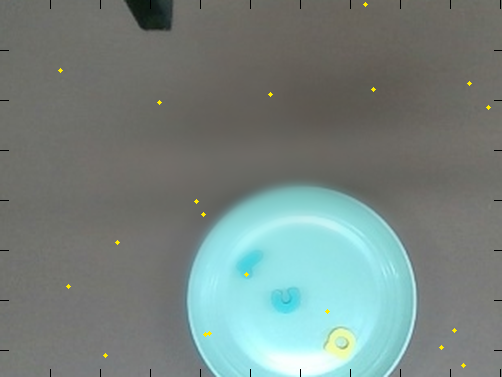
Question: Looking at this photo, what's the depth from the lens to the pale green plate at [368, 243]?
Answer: ~55.2 centimetres.

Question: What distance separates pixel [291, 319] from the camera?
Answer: ~54.7 centimetres.

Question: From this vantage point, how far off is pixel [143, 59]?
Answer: ~62.4 centimetres.

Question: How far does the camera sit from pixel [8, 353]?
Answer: ~56.9 centimetres.

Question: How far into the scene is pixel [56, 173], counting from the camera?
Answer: ~60.5 centimetres.

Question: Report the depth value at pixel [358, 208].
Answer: ~55.0 centimetres.

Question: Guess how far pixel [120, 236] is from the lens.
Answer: ~58.6 centimetres.

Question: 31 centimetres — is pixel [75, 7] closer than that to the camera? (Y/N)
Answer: N.

